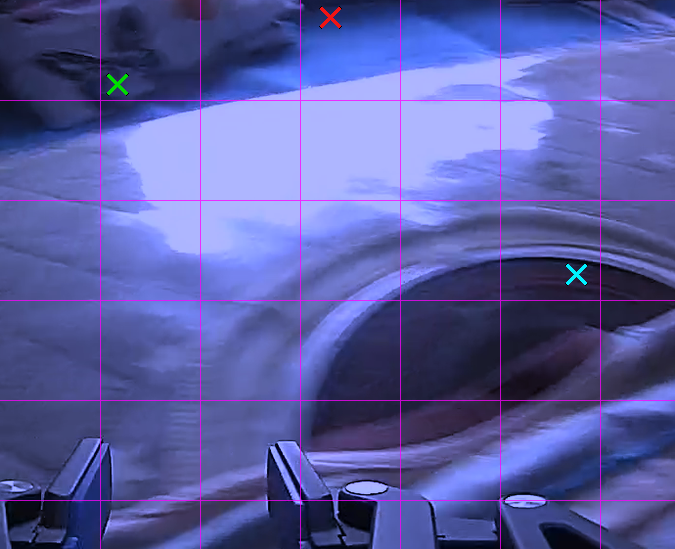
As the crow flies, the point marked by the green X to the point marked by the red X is 596 millimeters.
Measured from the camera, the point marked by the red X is 1641 millimeters away.
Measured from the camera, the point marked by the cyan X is 357 millimeters away.
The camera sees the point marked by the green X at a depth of 1270 millimeters.
